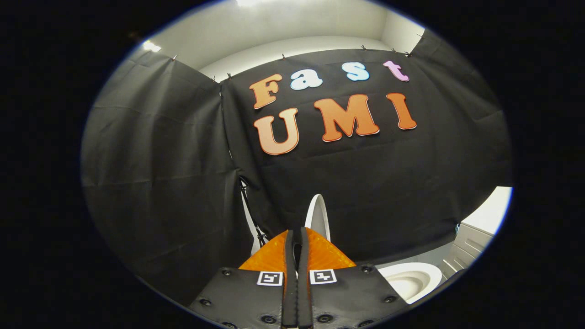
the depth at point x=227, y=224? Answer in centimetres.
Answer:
approx. 86.3 centimetres
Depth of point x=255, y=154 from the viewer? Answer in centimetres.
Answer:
approx. 112.3 centimetres
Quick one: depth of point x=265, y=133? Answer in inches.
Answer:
approx. 40.9 inches
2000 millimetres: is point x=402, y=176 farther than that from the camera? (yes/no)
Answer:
no
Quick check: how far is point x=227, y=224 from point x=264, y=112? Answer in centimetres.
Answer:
approx. 94.5 centimetres
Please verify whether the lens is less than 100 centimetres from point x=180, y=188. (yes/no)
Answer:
yes
